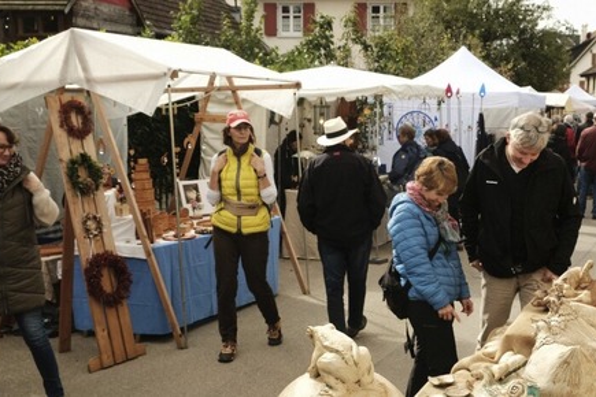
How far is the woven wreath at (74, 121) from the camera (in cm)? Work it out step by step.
Edge pixels: (76, 98), (76, 139)
True size ≈ 28.6 cm
Size in the image = 139 - 98 = 41 px
Focal length ≈ 700 px
Distance = focal length · true size / size in the image = 700 · 28.6 / 41 = 488.3 cm
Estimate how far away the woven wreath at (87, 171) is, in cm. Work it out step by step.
Edge pixels: (84, 152), (84, 196)
True size ≈ 31.1 cm
Size in the image = 196 - 152 = 44 px
Distance = focal length · true size / size in the image = 700 · 31.1 / 44 = 494.8 cm
